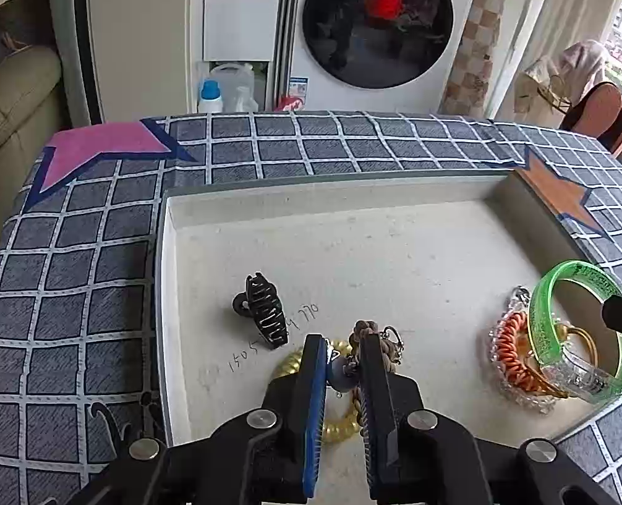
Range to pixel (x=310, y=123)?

37.0 centimetres

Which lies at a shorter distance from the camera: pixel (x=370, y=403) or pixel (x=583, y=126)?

pixel (x=370, y=403)

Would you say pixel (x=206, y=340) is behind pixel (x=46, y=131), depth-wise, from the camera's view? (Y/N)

N

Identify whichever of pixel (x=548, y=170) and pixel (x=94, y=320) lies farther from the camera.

pixel (x=548, y=170)

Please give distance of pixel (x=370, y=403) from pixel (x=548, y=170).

42.2 centimetres

